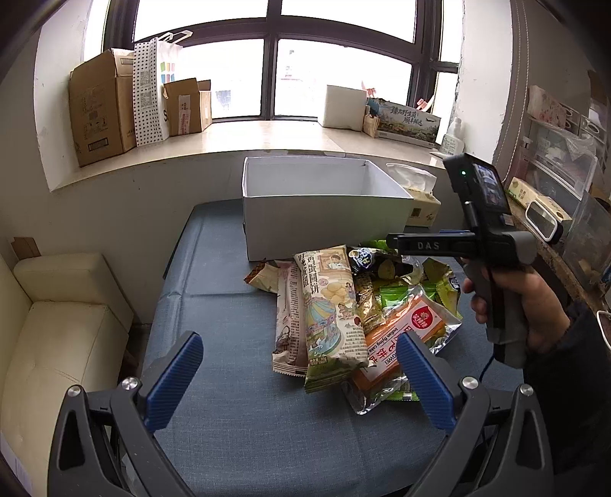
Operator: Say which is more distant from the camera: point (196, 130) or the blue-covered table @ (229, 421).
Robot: point (196, 130)
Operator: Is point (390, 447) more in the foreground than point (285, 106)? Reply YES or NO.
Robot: YES
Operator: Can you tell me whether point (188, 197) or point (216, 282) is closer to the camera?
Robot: point (216, 282)
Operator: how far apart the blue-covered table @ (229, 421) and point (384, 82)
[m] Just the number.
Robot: 1.326
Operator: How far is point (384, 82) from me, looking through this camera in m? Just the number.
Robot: 0.837
